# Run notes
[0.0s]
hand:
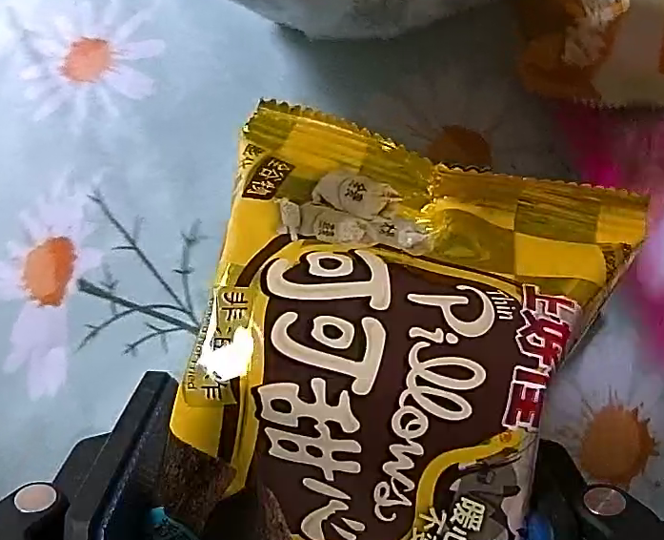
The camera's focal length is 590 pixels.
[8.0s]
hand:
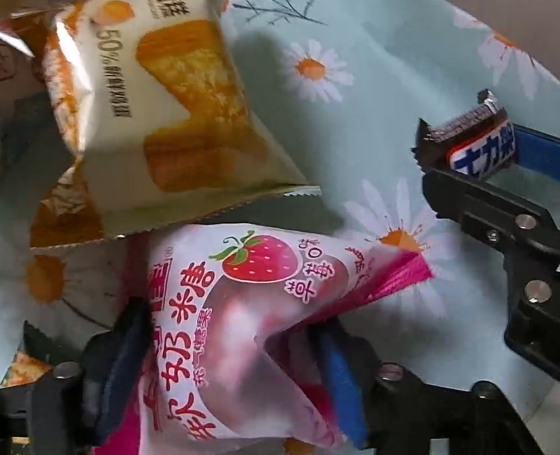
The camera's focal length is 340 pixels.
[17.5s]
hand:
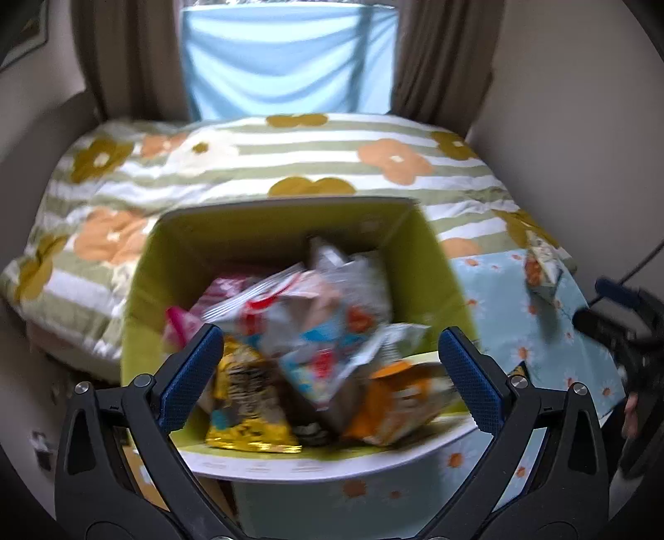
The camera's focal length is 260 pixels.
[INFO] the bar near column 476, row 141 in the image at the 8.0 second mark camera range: 12.1 cm
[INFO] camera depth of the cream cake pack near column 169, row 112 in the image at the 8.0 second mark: 9.5 cm
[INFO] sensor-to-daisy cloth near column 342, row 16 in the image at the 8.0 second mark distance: 17.4 cm
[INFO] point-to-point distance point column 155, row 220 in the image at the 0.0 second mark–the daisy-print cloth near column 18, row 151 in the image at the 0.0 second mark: 5.6 cm
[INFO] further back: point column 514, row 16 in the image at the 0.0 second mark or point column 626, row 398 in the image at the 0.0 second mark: point column 514, row 16 in the image at the 0.0 second mark
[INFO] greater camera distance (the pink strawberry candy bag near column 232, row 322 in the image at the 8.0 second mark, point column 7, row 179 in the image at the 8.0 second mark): point column 7, row 179 in the image at the 8.0 second mark
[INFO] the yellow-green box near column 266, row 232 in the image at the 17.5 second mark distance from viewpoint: 28.6 cm
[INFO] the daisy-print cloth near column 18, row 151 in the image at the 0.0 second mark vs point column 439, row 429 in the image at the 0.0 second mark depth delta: 8.6 cm
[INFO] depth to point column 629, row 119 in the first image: 15.4 cm
